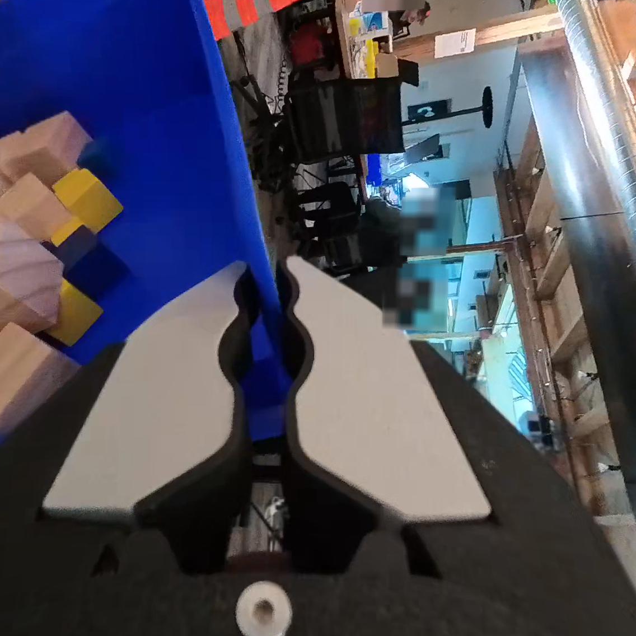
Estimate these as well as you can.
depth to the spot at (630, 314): 3.917 m.
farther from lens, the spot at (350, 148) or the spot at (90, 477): The spot at (350, 148).
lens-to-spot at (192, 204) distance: 0.244 m.
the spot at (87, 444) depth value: 0.069 m.
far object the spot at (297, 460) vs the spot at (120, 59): The spot at (120, 59).
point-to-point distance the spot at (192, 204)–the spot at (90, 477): 0.204 m.
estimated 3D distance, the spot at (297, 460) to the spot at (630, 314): 4.561 m.
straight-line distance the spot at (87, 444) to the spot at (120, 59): 0.305 m.
